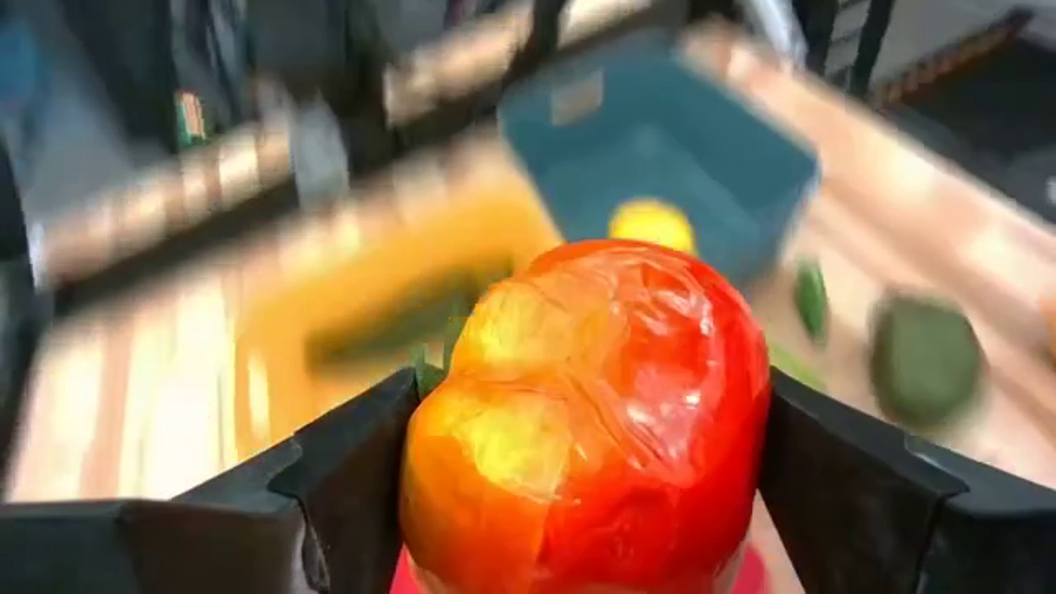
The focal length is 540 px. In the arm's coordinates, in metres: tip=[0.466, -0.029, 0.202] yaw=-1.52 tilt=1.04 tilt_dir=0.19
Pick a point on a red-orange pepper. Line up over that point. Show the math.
Red-orange pepper: at (586, 419)
Where the gripper would land: (582, 396)
Gap right in the picture ≈ 0.004 m
Gap up in the picture ≈ -0.019 m
Picture right, in the arm's axes = (cos(yaw), sin(yaw)) = (cos(-1.52), sin(-1.52)) = (0.051, -0.999)
Picture up, in the arm's axes = (-sin(yaw), cos(yaw)) = (0.999, 0.051)
Move = gap right · picture right + gap up · picture up = 0.004 · (0.051, -0.999) + (-0.019) · (0.999, 0.051) = (-0.019, -0.005) m
Target = tip + move = (0.466, -0.029) + (-0.019, -0.005) = (0.447, -0.034) m
Length of the move = √((-0.019)² + (-0.005)²) = 0.01965 m
Lined up before moving (within 0.02 m)? 0.01965 < 0.02, so yes
